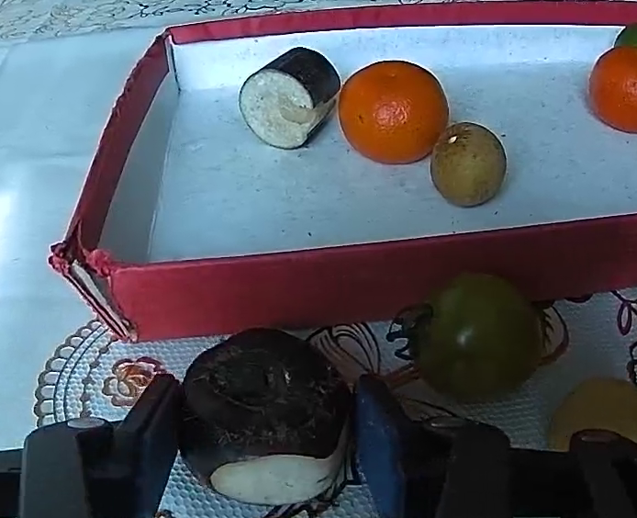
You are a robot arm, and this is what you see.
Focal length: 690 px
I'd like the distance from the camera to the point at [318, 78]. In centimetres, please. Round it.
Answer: 28 centimetres.
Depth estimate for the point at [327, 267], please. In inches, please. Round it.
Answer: 7 inches.
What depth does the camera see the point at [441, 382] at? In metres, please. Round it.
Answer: 0.17 metres.
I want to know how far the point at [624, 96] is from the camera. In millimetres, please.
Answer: 268 millimetres.
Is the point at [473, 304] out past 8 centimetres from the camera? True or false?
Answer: True.
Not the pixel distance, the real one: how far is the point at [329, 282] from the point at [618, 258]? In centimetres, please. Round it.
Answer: 9 centimetres.
